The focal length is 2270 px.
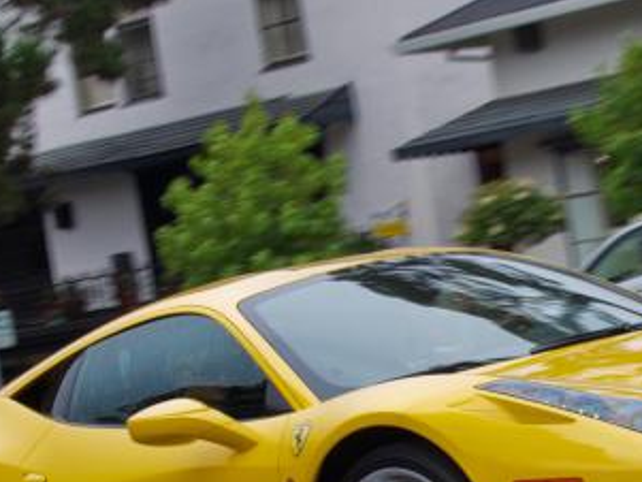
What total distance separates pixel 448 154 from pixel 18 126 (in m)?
7.07

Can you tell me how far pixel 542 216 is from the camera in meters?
30.8

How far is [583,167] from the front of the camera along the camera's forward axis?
31783 mm

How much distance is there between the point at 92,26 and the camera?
116 feet

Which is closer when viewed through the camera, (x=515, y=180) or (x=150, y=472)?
(x=150, y=472)

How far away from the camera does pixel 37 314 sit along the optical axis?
4001 cm

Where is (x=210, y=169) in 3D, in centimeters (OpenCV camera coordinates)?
(-130, -84, 2685)

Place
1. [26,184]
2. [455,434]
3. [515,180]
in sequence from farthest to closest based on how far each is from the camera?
1. [26,184]
2. [515,180]
3. [455,434]

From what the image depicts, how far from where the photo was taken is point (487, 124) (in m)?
31.7

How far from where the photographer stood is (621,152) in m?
24.4

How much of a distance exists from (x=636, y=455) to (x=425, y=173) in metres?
29.5

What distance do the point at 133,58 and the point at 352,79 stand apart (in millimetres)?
5510

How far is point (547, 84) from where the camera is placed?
3188cm

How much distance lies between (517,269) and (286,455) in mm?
1451

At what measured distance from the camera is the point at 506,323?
670 cm

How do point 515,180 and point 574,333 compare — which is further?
point 515,180

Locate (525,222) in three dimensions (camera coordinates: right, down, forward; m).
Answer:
(2.78, -0.25, 30.70)

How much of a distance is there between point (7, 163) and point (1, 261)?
25.4 feet

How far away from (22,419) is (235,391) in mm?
995

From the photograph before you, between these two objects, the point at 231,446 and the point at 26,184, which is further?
the point at 26,184

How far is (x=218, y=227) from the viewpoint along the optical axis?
26.3m

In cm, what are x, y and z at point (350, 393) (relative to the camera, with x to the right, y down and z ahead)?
(8, 41, 616)

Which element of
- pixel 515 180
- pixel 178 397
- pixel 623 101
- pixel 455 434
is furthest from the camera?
pixel 515 180
